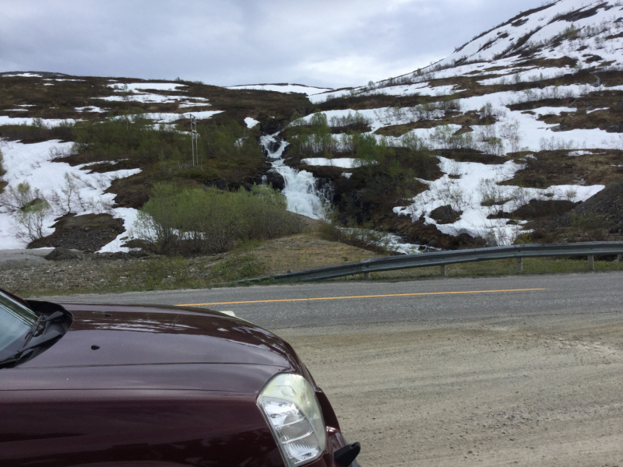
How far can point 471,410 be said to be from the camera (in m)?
3.70

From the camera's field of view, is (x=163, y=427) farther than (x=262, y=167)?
No

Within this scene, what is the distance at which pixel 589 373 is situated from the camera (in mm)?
4418

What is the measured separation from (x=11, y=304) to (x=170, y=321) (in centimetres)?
83

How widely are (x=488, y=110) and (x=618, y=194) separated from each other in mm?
41233

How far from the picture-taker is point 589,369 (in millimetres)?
4543

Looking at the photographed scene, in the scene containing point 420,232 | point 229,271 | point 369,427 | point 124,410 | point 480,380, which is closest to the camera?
point 124,410

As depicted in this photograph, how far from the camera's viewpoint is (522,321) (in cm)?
648

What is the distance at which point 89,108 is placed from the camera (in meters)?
68.8

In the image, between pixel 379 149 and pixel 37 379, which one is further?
pixel 379 149

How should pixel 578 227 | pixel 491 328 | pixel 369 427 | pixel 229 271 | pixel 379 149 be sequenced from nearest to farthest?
pixel 369 427
pixel 491 328
pixel 229 271
pixel 578 227
pixel 379 149

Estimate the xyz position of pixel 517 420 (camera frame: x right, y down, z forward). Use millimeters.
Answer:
(1634, 1485, 3533)

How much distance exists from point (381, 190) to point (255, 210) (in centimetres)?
1826

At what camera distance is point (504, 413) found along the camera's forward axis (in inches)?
144

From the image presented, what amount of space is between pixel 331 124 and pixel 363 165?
22.3 m

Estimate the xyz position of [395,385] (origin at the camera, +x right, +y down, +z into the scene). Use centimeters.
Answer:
(79, 144, 422)

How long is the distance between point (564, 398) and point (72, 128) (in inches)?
2473

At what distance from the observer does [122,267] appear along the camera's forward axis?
18.2m

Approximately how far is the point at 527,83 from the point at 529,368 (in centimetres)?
7259

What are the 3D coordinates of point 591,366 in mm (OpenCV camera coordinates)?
(2894, 1381, 4605)

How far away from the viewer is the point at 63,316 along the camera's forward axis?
245 centimetres

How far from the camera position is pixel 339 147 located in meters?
52.2

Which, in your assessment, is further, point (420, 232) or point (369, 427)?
point (420, 232)
